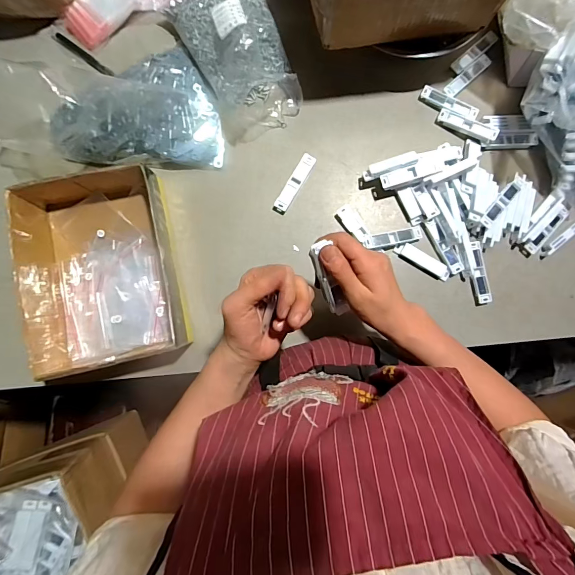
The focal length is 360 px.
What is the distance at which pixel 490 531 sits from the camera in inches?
8.04

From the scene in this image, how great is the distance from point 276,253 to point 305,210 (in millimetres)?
80

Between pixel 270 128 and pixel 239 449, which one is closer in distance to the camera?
pixel 239 449

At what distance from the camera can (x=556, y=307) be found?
537 mm

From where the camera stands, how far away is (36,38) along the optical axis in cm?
55.3

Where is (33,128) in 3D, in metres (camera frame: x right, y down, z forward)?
(-0.355, -0.228, 0.528)

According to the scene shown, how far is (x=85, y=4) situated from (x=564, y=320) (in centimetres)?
88.3

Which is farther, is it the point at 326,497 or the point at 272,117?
the point at 272,117

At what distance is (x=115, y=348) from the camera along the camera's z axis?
525mm

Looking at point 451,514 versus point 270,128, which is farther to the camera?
point 270,128

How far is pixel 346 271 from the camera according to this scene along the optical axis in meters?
0.371

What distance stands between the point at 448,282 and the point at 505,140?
0.245m

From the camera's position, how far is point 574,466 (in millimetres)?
312

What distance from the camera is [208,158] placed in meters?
0.527

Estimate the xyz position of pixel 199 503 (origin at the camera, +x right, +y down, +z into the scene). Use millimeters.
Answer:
(-57, 144, 262)

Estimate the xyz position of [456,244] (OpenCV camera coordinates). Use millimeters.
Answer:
(258, -67, 516)

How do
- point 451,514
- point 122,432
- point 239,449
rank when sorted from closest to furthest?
point 451,514 → point 239,449 → point 122,432

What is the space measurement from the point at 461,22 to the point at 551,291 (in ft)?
1.381

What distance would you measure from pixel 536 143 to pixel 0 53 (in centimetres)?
83.0

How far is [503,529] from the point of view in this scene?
20.5 cm

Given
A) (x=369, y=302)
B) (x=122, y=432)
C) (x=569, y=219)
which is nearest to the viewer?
(x=369, y=302)

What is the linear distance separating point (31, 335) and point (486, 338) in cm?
63.6

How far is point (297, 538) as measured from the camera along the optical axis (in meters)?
0.216
